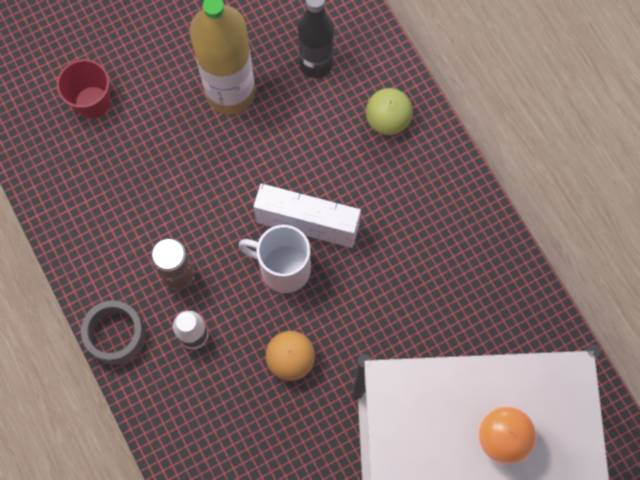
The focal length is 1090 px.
Operator: does the camera sit more than 0.73 m from the can @ <173, 264>
Answer yes or no.
Robot: Yes
Operator: depth of the spot at pixel <77, 367>
Robot: ~2.58 m
Operator: I'm trying to tell which is farther from the camera, the spot at pixel <593, 459> or the cup @ <85, 88>.
Robot: The cup @ <85, 88>
Operator: Which is nearer to us in this shot, the spot at pixel <582, 179> or the bottle @ <190, 329>?
Robot: The bottle @ <190, 329>
Operator: Depth of the spot at pixel <310, 229> from the viewer?
Robot: ~1.79 m
